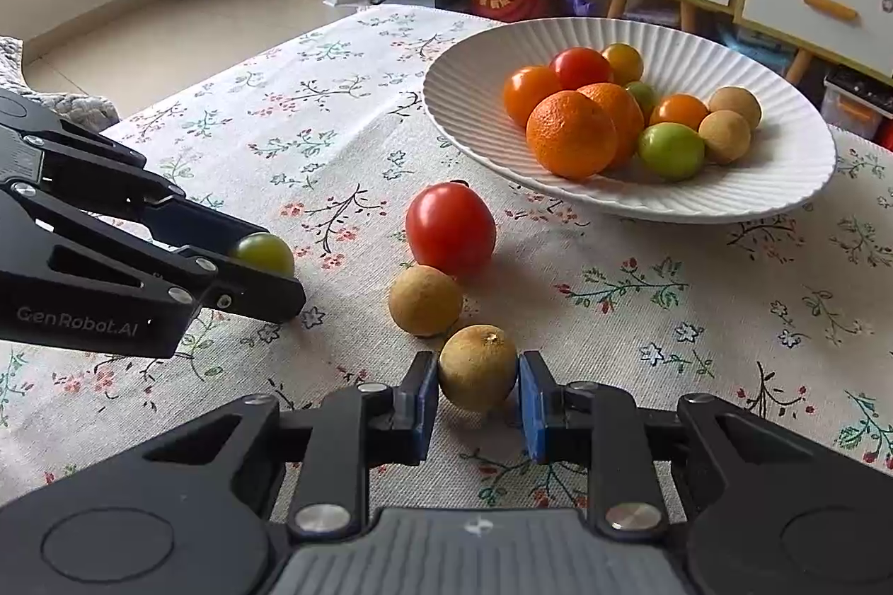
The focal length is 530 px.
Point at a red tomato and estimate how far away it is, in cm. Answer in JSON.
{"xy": [451, 231], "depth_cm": 18.6}
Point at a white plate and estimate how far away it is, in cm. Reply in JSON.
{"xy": [790, 161], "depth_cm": 21.2}
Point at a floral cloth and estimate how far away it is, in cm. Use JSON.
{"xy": [879, 318], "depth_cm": 18.4}
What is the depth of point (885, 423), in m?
0.144
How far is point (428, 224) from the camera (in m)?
0.188
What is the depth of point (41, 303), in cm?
8.3
